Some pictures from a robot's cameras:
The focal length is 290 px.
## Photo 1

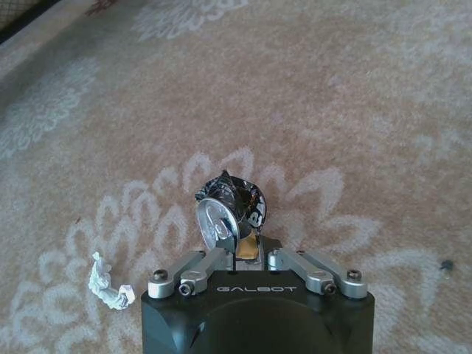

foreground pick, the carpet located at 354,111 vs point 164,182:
carpet located at 354,111
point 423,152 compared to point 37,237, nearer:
point 423,152
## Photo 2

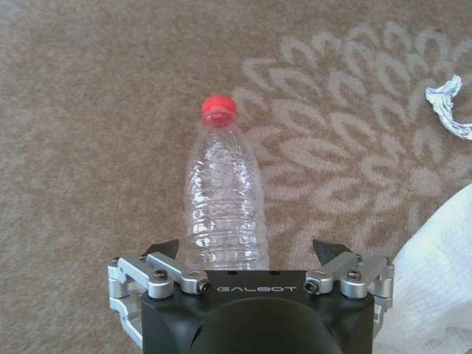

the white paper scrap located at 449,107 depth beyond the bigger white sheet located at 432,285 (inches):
3
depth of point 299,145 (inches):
12
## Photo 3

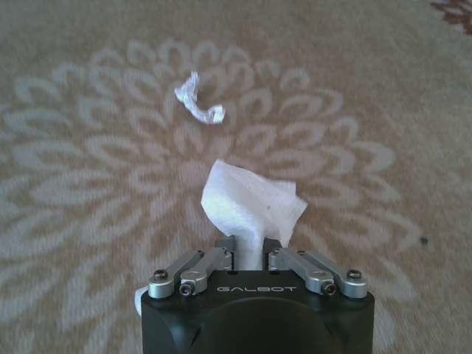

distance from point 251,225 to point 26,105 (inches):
11
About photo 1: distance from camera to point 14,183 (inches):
20
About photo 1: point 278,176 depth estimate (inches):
11
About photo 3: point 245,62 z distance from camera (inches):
16
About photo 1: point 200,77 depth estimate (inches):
18
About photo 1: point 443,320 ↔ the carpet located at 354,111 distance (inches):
8
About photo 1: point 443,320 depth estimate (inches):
7
